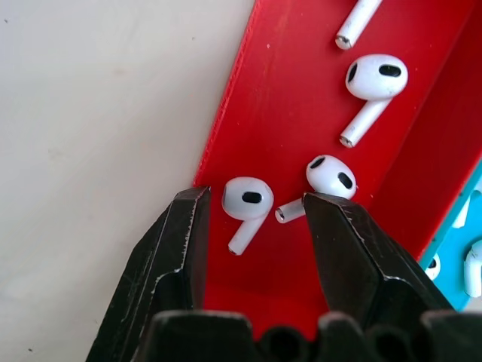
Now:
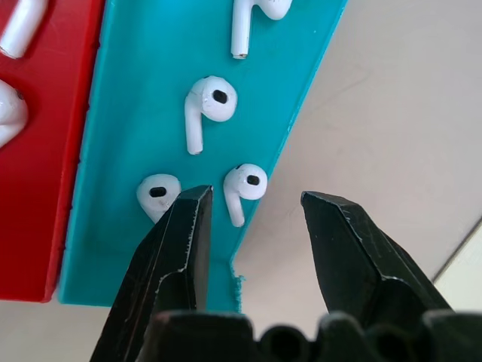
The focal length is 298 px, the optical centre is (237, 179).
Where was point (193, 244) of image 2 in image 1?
on the gripper
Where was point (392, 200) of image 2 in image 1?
out of view
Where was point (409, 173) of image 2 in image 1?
out of view
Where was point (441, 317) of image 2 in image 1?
on the gripper
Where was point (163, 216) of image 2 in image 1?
on the gripper
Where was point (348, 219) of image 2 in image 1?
on the gripper
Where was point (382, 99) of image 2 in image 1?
out of view
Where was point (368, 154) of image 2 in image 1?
out of view
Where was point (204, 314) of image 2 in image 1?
on the gripper
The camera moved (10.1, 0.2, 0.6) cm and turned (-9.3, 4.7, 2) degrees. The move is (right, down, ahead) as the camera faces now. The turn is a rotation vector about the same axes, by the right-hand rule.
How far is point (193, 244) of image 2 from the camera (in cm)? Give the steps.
In image 1: it moves with the camera, so can't triangulate
Estimated depth ≈ 6.7 cm
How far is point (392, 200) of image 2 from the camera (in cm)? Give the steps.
In image 1: out of view, so can't triangulate
Estimated depth ≈ 17.2 cm
